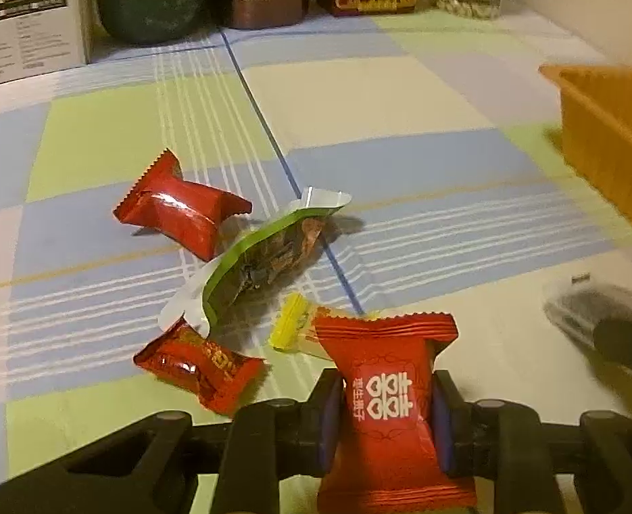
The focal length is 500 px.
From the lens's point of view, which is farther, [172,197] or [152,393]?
[172,197]

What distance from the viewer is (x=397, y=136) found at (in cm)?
35.8

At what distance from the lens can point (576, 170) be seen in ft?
1.105

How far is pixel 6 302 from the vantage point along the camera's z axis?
23.4 cm

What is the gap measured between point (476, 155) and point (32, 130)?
13.64 inches

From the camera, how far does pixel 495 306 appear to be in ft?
0.805

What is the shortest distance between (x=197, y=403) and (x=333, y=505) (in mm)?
94

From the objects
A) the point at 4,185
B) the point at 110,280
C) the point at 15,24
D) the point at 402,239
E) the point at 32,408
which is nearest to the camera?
the point at 32,408

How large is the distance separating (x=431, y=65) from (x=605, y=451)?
0.447m

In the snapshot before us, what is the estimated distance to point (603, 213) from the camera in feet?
0.997

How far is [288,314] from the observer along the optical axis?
232 millimetres

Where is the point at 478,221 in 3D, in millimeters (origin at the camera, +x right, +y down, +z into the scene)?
(97, -22, 293)

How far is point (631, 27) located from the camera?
1.614 ft

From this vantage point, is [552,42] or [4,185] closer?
[4,185]

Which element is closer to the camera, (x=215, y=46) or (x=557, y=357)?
(x=557, y=357)

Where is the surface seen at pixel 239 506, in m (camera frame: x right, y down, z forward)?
(-0.012, 0.036, 0.067)

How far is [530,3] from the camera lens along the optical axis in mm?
650

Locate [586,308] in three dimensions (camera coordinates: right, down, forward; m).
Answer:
(0.119, 0.023, 0.201)

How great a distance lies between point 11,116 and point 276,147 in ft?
0.799

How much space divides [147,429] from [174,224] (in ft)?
0.592

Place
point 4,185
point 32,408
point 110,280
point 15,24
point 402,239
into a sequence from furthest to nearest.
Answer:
1. point 15,24
2. point 4,185
3. point 402,239
4. point 110,280
5. point 32,408

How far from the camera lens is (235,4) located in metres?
0.488

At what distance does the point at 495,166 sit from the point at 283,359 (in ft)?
0.691
